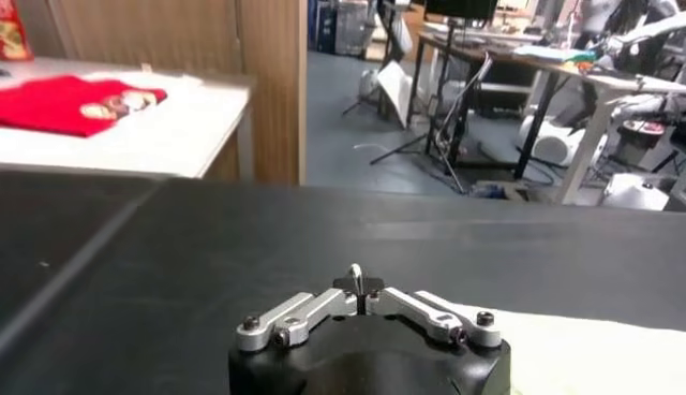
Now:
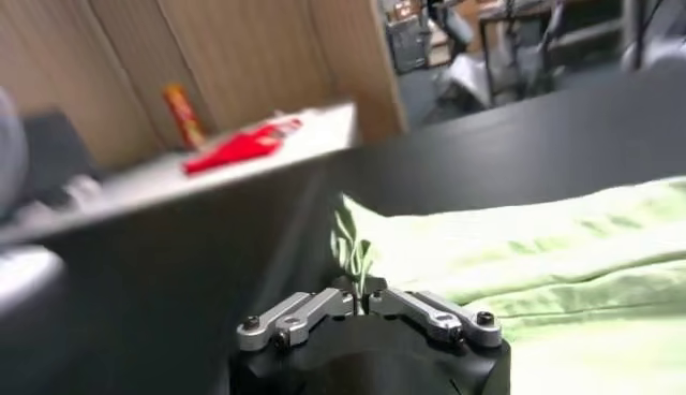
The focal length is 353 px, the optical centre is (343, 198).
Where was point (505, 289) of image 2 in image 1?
out of view
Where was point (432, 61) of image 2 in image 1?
[368, 54]
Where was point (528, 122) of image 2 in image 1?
[427, 245]
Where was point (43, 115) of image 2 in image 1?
out of view
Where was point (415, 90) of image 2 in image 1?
[343, 77]
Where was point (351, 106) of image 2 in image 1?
[245, 92]
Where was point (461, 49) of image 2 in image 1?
[396, 57]
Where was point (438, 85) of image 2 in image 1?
[366, 83]
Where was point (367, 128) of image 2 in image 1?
[263, 120]
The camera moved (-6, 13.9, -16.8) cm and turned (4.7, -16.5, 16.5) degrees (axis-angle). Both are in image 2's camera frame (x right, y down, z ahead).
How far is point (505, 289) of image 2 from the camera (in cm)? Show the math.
Match in image 1: out of view, so can't triangulate
Depth by eye ≈ 25.5 cm
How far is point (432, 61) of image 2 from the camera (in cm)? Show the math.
Match in image 1: (368, 54)
Lens distortion: small
Corrected for the turn = (368, 54) rotated by (-4.7, 16.5, -16.5) degrees = (431, 65)
Parallax in y = 65 - 61 = 4 px, too small to triangulate
Depth by eye ≈ 561.1 cm
